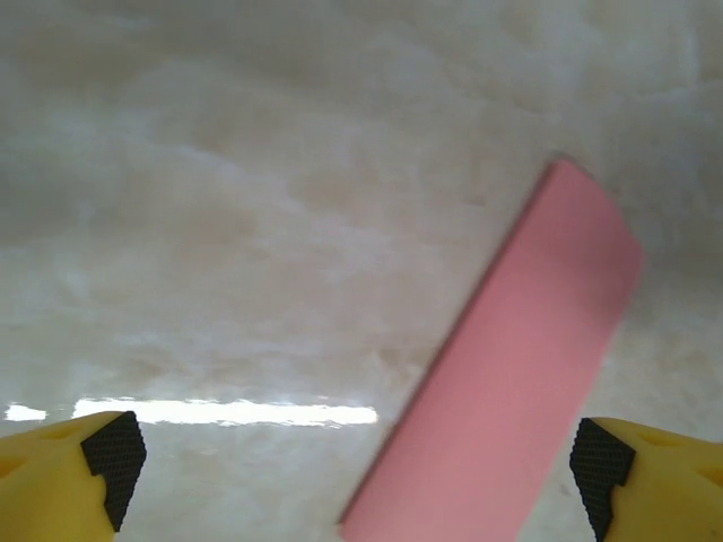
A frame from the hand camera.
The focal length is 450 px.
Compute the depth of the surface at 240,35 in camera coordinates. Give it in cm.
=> About 14 cm.
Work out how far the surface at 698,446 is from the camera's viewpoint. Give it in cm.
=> About 8 cm.
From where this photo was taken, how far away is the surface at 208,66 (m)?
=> About 0.14 m.
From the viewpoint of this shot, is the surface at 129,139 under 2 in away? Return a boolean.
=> False
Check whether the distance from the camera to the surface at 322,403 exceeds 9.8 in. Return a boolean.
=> False
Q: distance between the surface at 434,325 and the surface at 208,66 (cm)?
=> About 13 cm.
